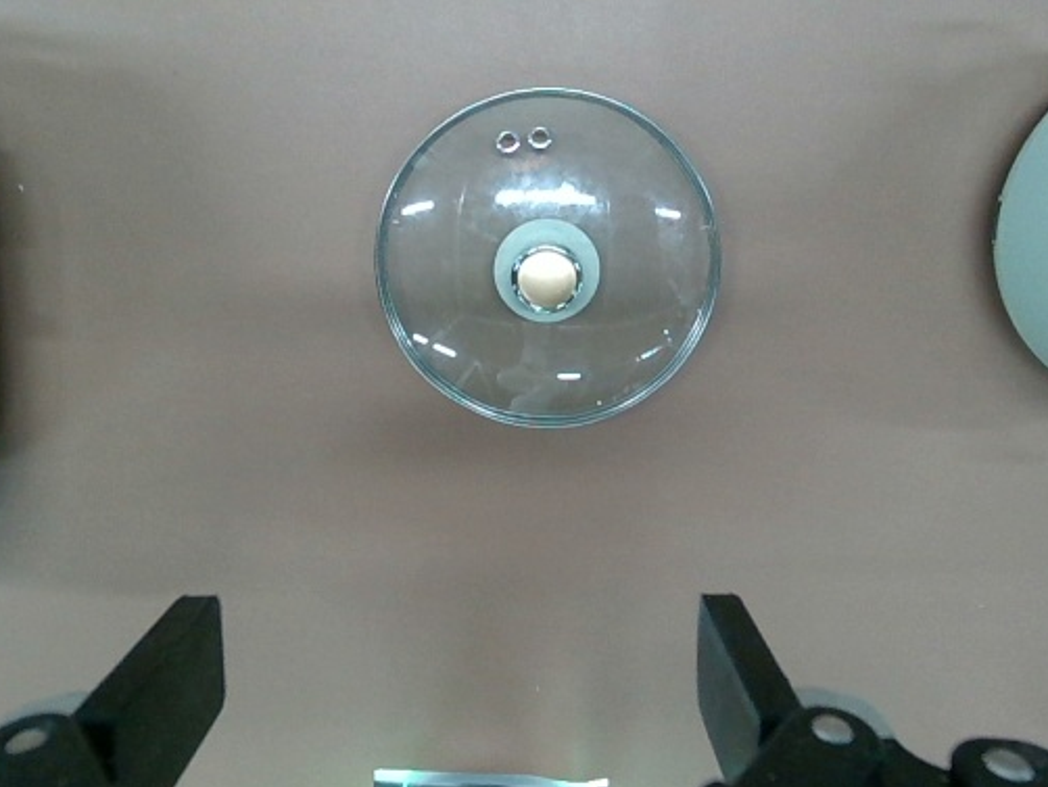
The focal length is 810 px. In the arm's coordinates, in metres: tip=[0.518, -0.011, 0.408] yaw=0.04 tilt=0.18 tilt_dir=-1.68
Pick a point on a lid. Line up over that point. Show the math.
Lid: pixel (552, 245)
Where the gripper would land: (512, 252)
Gap right in the image ≈ 0.026 m
Gap up in the image ≈ 0.006 m
Image right, in the arm's axes = (cos(yaw), sin(yaw)) = (cos(0.04), sin(0.04)) = (0.999, 0.040)
Image up, in the arm's axes = (-sin(yaw), cos(yaw)) = (-0.040, 0.999)
Move = gap right · image right + gap up · image up = 0.026 · (0.999, 0.040) + 0.006 · (-0.040, 0.999) = (0.026, 0.007) m
Target = tip + move = (0.518, -0.011) + (0.026, 0.007) = (0.544, -0.004) m
Distance to move = √(0.026² + 0.007²) = 0.027 m
Lined up to begin with (within 0.02 m)? 0.027 ≥ 0.02, so no
